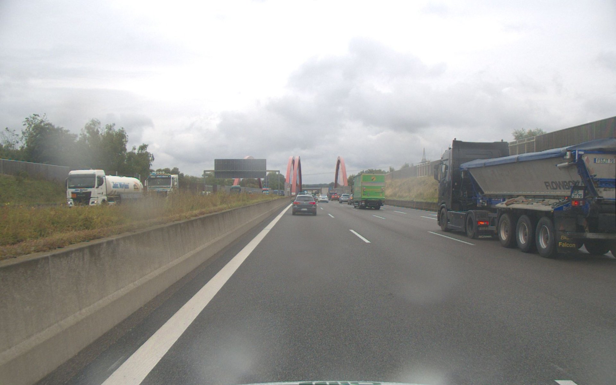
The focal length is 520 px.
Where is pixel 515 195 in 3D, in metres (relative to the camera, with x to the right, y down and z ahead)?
(6.65, 0.18, 17.01)

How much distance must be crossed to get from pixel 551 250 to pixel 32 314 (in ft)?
41.9

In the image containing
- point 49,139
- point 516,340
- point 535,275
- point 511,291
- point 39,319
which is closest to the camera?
point 39,319

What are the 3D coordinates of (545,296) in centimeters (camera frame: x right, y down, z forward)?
(364, 161, 812)

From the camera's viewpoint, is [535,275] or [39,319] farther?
[535,275]

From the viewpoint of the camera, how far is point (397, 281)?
921 centimetres

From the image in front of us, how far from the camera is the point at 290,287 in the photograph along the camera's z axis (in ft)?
28.1

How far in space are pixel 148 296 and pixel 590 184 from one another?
10.6 m

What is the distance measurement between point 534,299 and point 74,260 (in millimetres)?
6459

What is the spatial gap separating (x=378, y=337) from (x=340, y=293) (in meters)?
2.55

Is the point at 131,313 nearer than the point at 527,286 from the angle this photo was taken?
Yes

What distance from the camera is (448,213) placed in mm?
22695

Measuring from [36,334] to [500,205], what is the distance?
16.8 meters

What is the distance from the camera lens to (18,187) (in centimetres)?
5272

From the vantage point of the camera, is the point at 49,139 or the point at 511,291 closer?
the point at 511,291

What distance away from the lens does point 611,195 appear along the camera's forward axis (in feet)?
37.2

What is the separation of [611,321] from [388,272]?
456 centimetres

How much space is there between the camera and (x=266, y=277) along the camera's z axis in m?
9.43

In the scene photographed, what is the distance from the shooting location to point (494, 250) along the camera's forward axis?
49.9 ft

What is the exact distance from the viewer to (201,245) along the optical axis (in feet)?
37.1

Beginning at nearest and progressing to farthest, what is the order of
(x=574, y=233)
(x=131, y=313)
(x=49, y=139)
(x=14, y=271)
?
(x=14, y=271) → (x=131, y=313) → (x=574, y=233) → (x=49, y=139)

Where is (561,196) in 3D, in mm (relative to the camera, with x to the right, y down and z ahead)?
(6786, 185, 14134)

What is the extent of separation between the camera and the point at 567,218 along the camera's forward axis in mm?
12862
